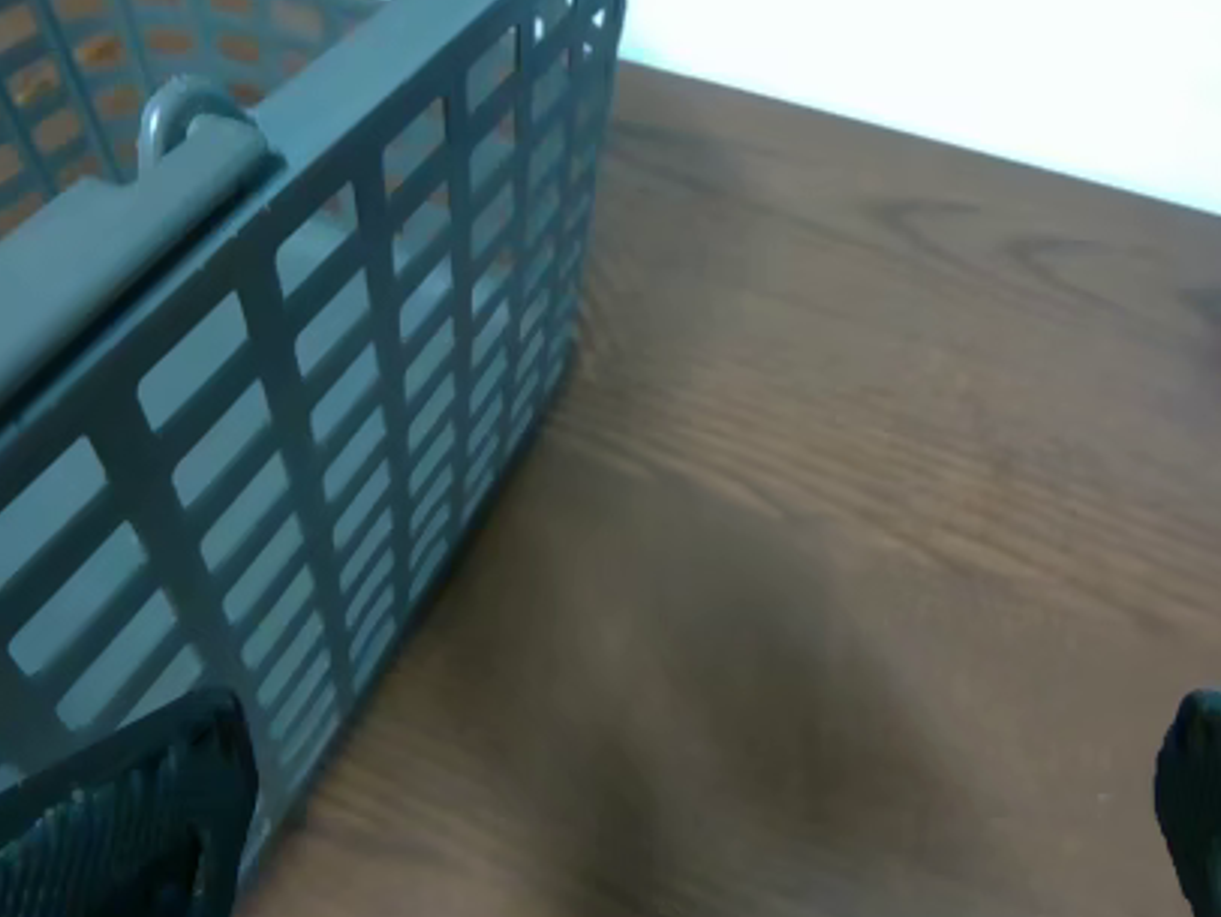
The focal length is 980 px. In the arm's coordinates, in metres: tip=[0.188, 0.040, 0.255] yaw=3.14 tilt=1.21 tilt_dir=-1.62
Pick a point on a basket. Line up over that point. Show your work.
Basket: at (73, 485)
Where the gripper would land: below the picture
Offset right in the picture ≈ -0.092 m
Offset up in the picture ≈ 0.051 m
Picture right, in the arm's axes = (cos(yaw), sin(yaw)) = (cos(3.14), sin(3.14)) = (-1.000, 0.002)
Picture up, in the arm's axes = (-sin(yaw), cos(yaw)) = (-0.002, -1.000)
Move = offset right × picture right + offset up × picture up = -0.092 × (-1.000, 0.002) + 0.051 × (-0.002, -1.000) = (0.092, -0.051) m
Goal = tip + move = (0.188, 0.040) + (0.092, -0.051) = (0.280, -0.011) m
Length of the move = √(0.092² + (-0.051)²) = 0.105 m
Lined up already (within 0.02 m)? 0.105 ≥ 0.02, so no
